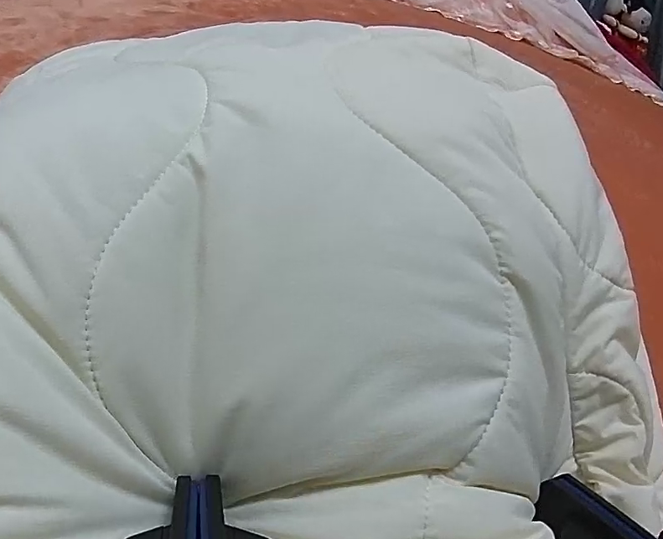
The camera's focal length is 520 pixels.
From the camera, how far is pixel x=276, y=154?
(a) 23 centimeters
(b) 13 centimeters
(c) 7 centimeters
(b) 13 centimeters

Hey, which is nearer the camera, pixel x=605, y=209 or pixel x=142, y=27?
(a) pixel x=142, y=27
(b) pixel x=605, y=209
(b) pixel x=605, y=209

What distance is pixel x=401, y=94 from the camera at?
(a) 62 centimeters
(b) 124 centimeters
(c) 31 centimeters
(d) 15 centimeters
(d) 15 centimeters

